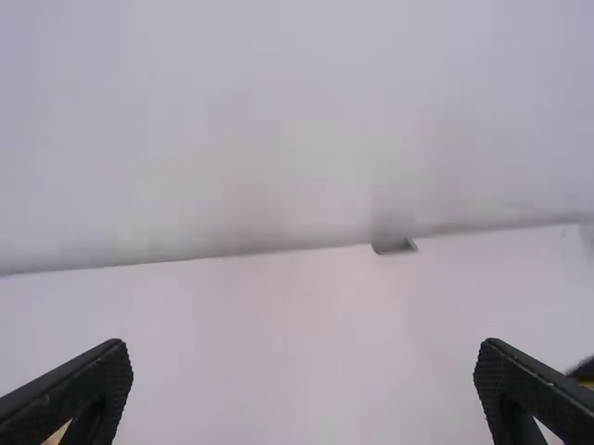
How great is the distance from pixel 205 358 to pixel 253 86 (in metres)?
0.307

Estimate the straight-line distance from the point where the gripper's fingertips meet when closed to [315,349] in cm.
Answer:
32.4

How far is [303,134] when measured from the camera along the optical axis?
17.98 inches

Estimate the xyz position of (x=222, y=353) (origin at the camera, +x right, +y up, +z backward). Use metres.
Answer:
(-0.090, -0.139, -0.394)

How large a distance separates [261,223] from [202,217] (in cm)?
8.2

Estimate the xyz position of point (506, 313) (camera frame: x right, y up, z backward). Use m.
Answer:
(0.254, -0.111, -0.453)

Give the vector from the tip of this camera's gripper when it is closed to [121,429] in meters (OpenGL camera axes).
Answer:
(-0.168, -0.151, -0.232)

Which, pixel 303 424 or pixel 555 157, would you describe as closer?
pixel 303 424

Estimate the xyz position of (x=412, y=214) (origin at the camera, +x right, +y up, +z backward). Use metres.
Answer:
(0.166, 0.018, -0.560)

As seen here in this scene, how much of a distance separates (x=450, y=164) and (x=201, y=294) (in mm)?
387

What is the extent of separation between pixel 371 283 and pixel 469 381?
163 mm

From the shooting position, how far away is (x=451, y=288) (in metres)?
0.486

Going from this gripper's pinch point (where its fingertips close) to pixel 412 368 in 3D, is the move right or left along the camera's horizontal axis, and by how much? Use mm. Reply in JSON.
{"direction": "right", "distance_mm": 115}

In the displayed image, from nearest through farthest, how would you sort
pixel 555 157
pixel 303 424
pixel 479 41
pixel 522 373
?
pixel 522 373 < pixel 303 424 < pixel 479 41 < pixel 555 157

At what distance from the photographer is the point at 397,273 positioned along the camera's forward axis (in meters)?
0.506

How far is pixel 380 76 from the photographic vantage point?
0.428 m

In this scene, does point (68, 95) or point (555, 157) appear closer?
point (68, 95)

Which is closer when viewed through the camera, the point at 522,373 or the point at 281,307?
the point at 522,373

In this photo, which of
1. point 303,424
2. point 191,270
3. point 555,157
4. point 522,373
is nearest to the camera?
point 522,373

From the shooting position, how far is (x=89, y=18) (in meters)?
0.349

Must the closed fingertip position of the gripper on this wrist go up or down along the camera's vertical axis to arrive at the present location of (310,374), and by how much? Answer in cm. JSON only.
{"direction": "down", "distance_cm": 12.1}

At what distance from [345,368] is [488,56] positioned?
0.403 m

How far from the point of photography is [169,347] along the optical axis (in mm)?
398

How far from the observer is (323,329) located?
0.425 m

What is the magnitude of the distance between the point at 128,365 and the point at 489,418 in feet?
0.306

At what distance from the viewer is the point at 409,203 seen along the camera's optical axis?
54.7cm

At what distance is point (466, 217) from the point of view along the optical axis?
1.913 ft
